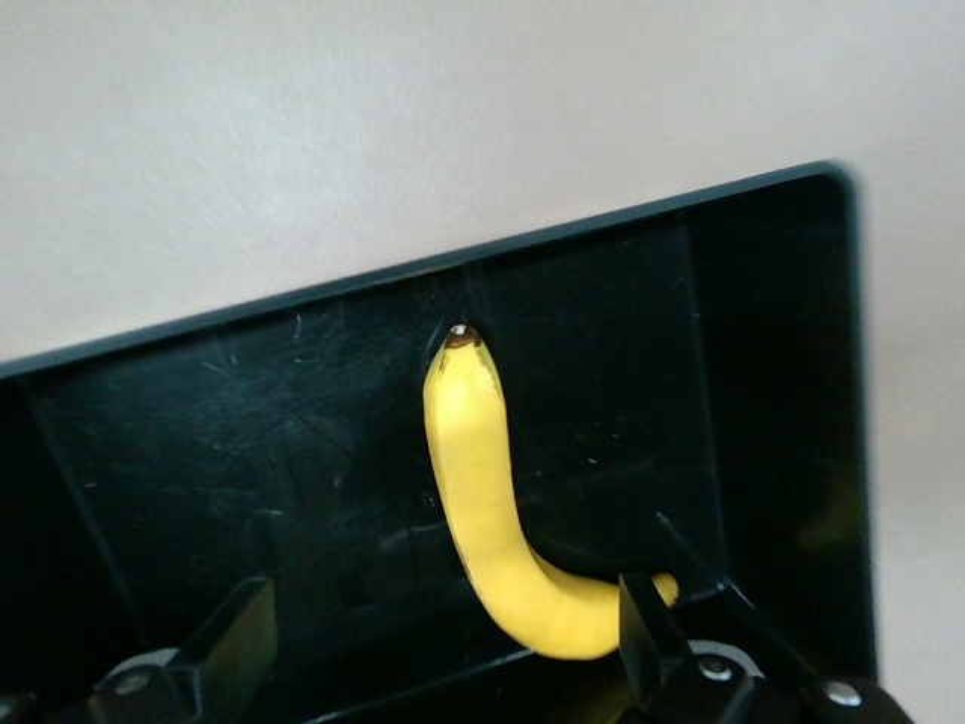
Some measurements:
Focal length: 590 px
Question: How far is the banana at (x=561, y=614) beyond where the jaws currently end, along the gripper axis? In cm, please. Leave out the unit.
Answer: 11.0

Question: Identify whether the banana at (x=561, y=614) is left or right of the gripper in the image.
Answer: right

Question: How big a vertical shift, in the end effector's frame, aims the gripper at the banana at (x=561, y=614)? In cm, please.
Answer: 6.6 down

